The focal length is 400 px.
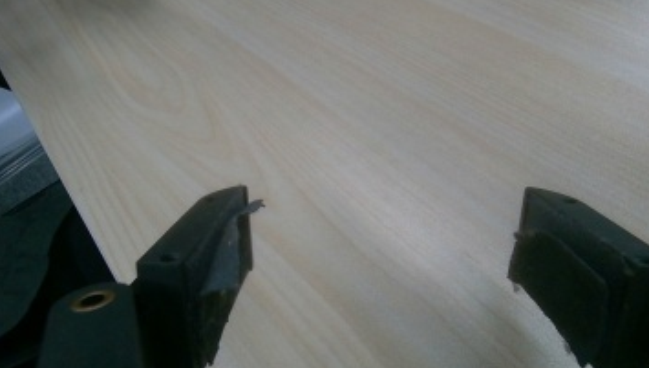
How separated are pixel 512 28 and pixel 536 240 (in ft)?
0.428

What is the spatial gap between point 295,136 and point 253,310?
0.074 m

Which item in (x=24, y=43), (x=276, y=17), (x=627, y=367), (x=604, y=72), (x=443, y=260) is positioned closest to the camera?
(x=627, y=367)

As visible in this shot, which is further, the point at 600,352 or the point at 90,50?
the point at 90,50

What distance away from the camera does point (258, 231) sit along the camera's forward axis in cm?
15.2

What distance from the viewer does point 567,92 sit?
0.498 feet

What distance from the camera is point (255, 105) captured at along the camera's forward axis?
18.8 cm

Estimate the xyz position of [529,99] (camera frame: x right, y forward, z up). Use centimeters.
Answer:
(8.2, 15.4, 3.4)

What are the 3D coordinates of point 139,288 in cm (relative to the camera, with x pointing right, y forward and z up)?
(-3.1, 6.8, -1.7)

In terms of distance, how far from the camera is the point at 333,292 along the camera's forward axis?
0.436ft

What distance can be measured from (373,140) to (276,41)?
0.087 meters

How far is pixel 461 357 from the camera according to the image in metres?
0.113

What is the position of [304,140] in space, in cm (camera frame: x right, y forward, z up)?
(-0.8, 17.0, 1.9)

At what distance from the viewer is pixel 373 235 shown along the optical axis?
140 mm

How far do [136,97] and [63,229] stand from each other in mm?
120

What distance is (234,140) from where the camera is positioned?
0.179 meters

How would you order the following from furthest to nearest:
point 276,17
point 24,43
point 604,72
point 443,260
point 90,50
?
point 24,43
point 90,50
point 276,17
point 604,72
point 443,260

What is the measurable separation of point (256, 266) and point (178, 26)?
166mm

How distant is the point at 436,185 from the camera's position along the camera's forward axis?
14.4 cm

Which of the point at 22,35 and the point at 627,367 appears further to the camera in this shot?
the point at 22,35

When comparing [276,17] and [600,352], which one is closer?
[600,352]

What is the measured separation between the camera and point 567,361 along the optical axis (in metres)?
0.106

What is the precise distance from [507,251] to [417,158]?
47mm
